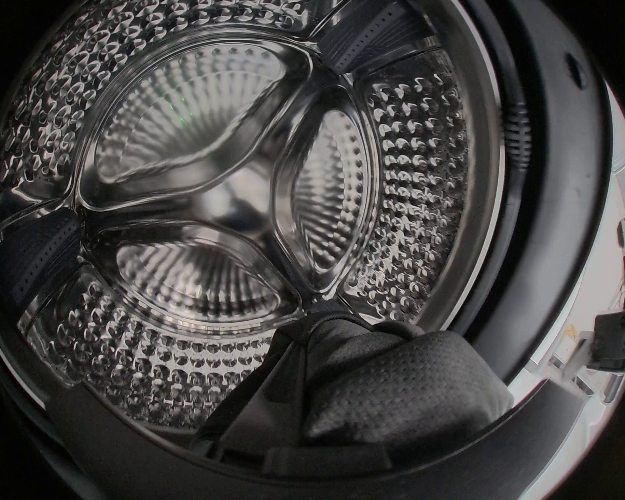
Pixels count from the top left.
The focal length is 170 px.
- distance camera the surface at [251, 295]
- about 27.9 cm
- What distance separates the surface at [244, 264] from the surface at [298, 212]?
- about 11.4 cm
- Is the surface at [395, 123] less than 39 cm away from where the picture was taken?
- yes
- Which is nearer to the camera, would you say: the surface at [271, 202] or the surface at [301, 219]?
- the surface at [271, 202]
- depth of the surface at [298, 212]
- about 24.4 cm
